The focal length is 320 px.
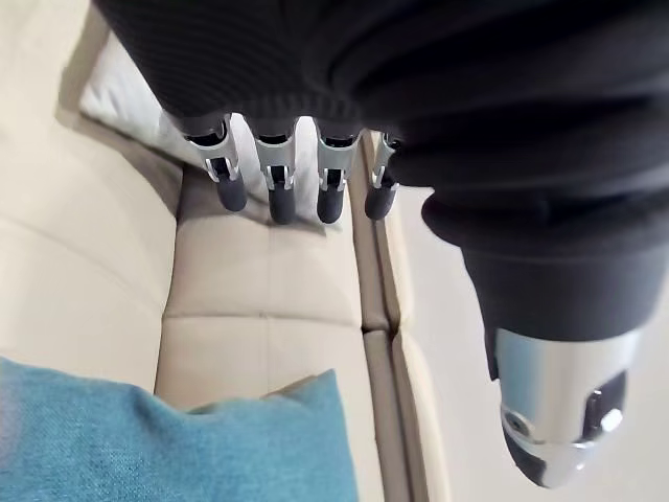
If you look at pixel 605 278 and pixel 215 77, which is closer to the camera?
pixel 605 278

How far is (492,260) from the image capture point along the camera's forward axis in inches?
2.38

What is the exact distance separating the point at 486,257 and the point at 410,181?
22 mm

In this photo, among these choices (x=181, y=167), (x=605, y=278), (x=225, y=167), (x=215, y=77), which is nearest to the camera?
(x=605, y=278)

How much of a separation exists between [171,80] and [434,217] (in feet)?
0.23

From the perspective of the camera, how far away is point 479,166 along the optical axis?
52 mm

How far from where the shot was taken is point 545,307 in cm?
5.9

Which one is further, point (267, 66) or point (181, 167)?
point (181, 167)

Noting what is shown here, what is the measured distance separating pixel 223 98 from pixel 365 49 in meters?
0.05

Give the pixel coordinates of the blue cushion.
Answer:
(158, 440)

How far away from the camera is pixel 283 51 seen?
0.06 m

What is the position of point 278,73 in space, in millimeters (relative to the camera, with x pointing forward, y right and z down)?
(68, -14, -40)

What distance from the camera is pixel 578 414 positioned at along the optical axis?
0.251 feet

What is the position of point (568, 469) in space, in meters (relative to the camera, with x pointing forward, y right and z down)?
(0.085, 0.060, 0.056)

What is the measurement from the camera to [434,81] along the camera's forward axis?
49 millimetres

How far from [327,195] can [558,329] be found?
0.552 feet

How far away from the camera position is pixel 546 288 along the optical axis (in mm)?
57

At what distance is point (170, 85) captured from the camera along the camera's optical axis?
8.0 cm
